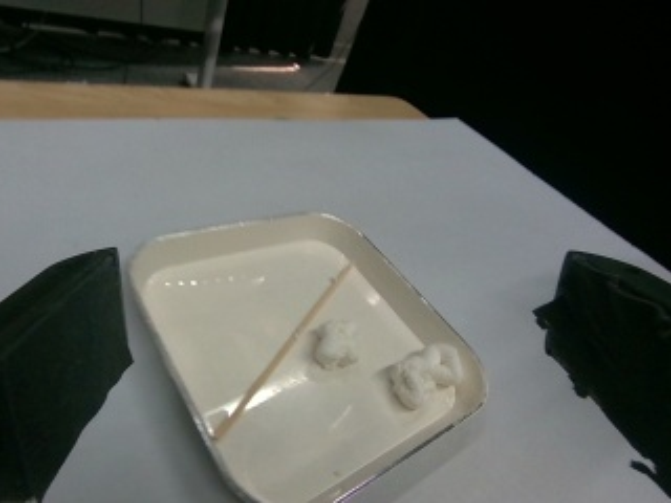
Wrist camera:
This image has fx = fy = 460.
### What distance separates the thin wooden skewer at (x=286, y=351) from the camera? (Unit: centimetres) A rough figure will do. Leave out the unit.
23

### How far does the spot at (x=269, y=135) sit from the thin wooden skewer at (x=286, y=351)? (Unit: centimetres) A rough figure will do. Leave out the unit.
23

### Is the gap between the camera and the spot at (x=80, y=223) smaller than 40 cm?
Yes.

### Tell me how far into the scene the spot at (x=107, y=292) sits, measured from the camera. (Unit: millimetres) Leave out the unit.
79

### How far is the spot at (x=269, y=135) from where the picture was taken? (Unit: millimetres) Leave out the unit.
398

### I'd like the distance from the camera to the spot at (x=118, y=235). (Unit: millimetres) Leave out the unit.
247

